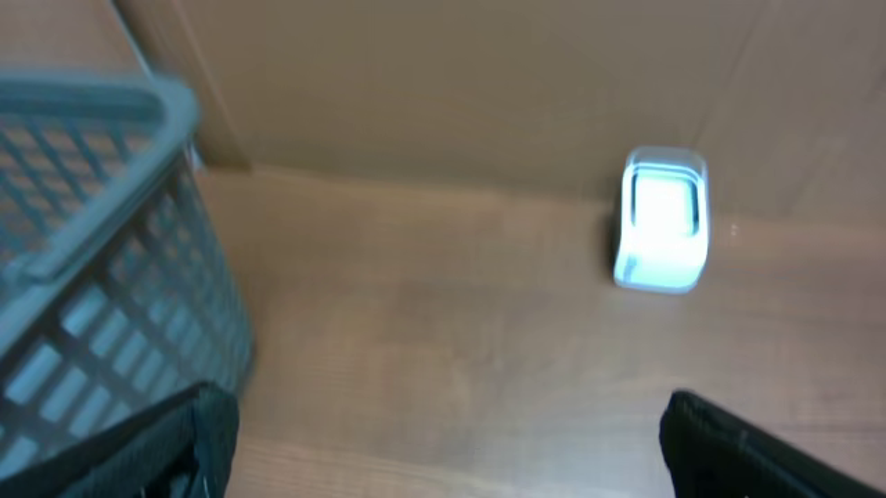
Input: How far is the scanner from my fingertips? I need it in metres.
Output: 0.446 m
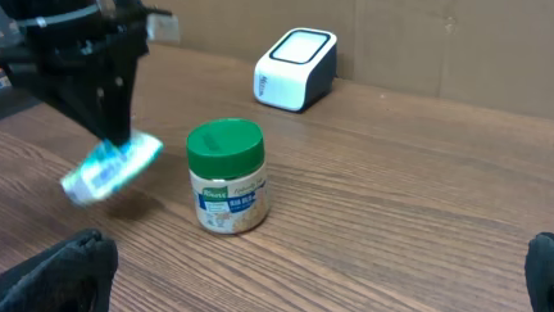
Input: How far is the pack from my fingertips? I need it in metres.
Output: 0.320 m
